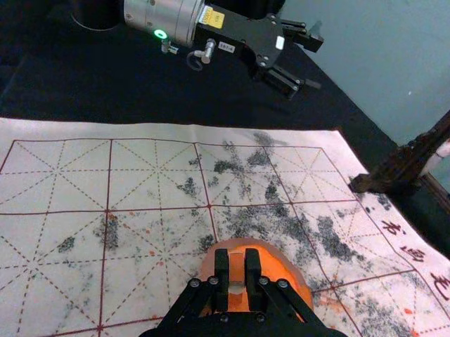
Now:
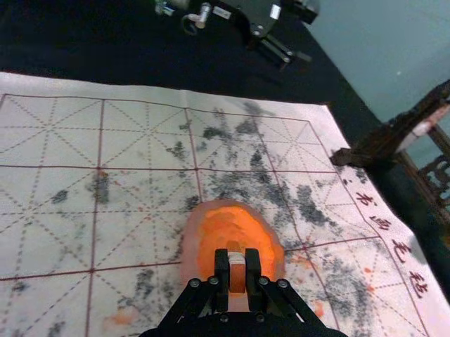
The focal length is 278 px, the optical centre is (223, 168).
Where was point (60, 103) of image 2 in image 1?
[68, 146]
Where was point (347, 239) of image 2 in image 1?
[379, 275]
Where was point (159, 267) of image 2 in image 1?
hidden
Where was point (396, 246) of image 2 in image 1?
[436, 281]
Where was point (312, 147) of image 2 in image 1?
[328, 175]
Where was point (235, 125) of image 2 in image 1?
[247, 157]
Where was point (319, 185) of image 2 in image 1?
[340, 215]
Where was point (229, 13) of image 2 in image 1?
[234, 47]
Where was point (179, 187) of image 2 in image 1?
[192, 226]
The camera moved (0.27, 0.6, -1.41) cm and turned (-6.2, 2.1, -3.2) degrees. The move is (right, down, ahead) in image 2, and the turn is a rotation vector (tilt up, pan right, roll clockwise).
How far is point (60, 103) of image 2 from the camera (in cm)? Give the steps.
Same point in image 1: (68, 146)
Lens distortion: small
Without the rotation = (68, 146) rotated by (6.2, -2.1, 3.2) degrees = (54, 105)
Disparity in x = 54 − 60 = -6 px, too small to triangulate
Depth by eye ≈ 30.5 cm
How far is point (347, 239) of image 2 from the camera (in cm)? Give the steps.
Same point in image 1: (379, 275)
Lens distortion: small
Without the rotation = (379, 275) rotated by (6.2, -2.1, 3.2) degrees = (356, 248)
Disparity in x = 356 − 347 = 9 px, too small to triangulate
Depth by eye ≈ 29.7 cm
